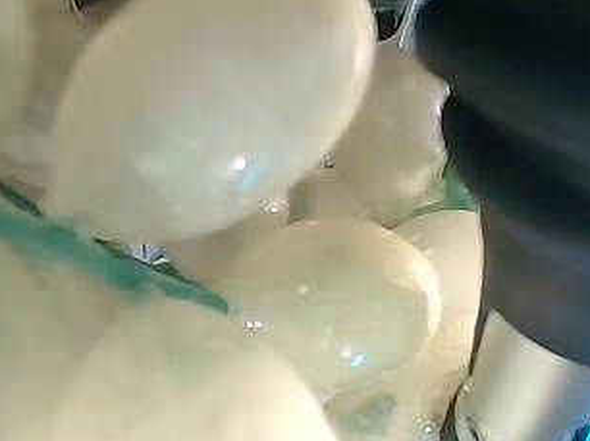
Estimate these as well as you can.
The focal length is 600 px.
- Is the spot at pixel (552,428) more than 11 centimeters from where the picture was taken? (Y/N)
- N.
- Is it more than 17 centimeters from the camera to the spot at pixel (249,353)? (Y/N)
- N.
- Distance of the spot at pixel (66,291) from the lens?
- 7.8 centimeters.
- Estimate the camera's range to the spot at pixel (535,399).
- 8.2 centimeters.
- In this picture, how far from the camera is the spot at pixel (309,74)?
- 6.4 centimeters.
